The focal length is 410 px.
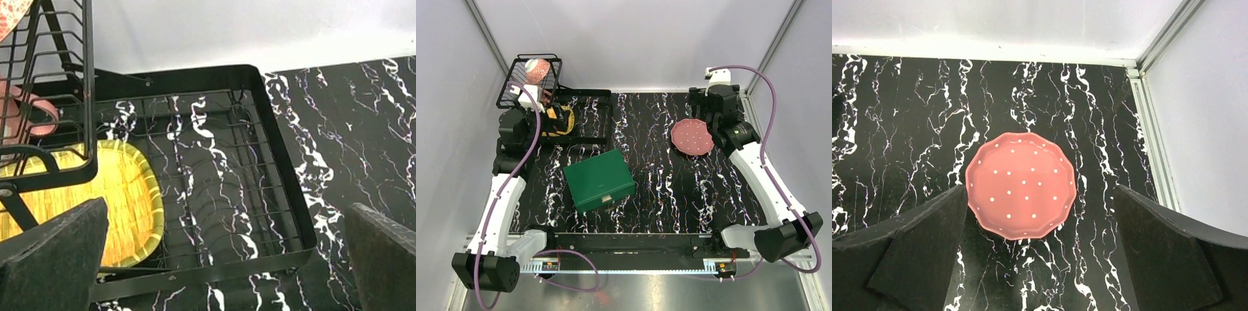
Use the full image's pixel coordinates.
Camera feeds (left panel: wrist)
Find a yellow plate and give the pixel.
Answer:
(67, 204)

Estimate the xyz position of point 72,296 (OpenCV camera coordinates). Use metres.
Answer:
(-0.039, 0.041, 0.118)

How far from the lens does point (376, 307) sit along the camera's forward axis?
0.115 metres

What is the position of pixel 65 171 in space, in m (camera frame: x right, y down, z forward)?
(-0.085, 0.009, 0.247)

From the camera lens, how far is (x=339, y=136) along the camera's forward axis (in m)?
0.592

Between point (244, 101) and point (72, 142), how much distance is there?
10.02 inches

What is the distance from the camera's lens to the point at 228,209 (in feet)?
1.699

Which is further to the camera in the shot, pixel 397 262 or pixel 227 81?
pixel 227 81

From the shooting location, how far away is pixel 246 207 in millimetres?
520

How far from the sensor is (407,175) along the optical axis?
1.823 feet

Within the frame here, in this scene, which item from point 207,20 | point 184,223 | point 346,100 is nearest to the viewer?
point 184,223

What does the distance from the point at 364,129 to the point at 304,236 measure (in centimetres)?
23.4

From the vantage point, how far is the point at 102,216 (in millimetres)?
143

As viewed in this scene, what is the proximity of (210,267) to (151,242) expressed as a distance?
0.071m

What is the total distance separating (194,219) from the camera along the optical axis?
509 millimetres

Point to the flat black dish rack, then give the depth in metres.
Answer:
[210, 187], 0.536 metres

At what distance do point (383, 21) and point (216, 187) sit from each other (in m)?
0.408

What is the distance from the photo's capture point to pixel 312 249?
16.14 inches

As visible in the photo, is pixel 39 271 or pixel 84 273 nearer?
pixel 39 271
